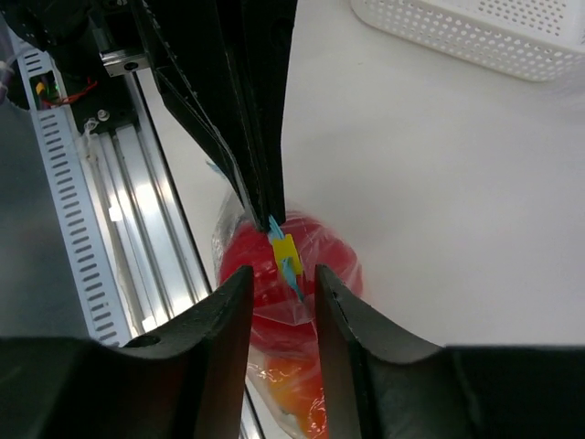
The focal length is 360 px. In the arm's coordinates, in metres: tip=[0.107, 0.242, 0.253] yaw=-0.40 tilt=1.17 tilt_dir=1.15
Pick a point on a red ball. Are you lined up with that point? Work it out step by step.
Red ball: pixel (283, 329)
Where the gripper would land, going straight down: (283, 271)
Offset right in the picture ≈ 0.001 m
Offset up in the picture ≈ -0.022 m
Picture right, in the arm's axes = (cos(yaw), sin(yaw)) = (cos(-0.40), sin(-0.40)) = (0.921, -0.389)
Picture up, in the arm's axes = (-sin(yaw), cos(yaw)) = (0.389, 0.921)
Move = offset right * picture right + offset up * picture up = 0.001 * (0.921, -0.389) + (-0.022) * (0.389, 0.921) = (-0.008, -0.021) m
New position = tip + move = (0.107, 0.242) + (-0.008, -0.021) = (0.099, 0.221) m
Distance to move = sqrt((-0.008)^2 + (-0.021)^2) = 0.022 m
Lined up (within 0.02 m)? 0.022 >= 0.02, so no
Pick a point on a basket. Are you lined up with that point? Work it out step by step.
Basket: pixel (531, 40)
Where the gripper would land, going straight down: (283, 271)
Offset right in the picture ≈ 0.271 m
Offset up in the picture ≈ 0.280 m
Picture right, in the arm's axes = (cos(yaw), sin(yaw)) = (cos(-0.40), sin(-0.40)) = (0.921, -0.389)
Picture up, in the arm's axes = (-sin(yaw), cos(yaw)) = (0.389, 0.921)
Move = offset right * picture right + offset up * picture up = 0.271 * (0.921, -0.389) + 0.280 * (0.389, 0.921) = (0.359, 0.152) m
New position = tip + move = (0.107, 0.242) + (0.359, 0.152) = (0.466, 0.394) m
Distance to move = sqrt(0.359^2 + 0.152^2) = 0.390 m
Lined up (within 0.02 m)? 0.390 >= 0.02, so no
